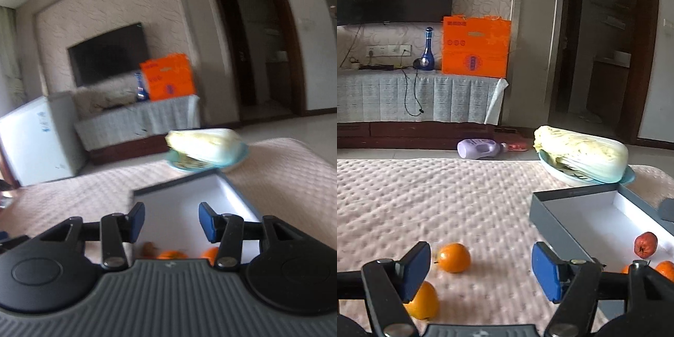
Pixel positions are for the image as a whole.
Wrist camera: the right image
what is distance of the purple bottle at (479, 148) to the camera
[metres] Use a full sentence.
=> The purple bottle at (479, 148) is at a depth of 1.735 metres.
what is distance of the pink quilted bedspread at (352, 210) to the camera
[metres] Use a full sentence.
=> The pink quilted bedspread at (352, 210) is at a depth of 0.356 metres.
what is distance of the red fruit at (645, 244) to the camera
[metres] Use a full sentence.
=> The red fruit at (645, 244) is at a depth of 0.308 metres.
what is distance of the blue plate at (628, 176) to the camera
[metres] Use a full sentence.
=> The blue plate at (628, 176) is at a depth of 0.525 metres.
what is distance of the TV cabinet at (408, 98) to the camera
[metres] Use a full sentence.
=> The TV cabinet at (408, 98) is at a depth of 1.644 metres.
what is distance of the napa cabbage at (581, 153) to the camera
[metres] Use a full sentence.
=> The napa cabbage at (581, 153) is at a depth of 0.525 metres.
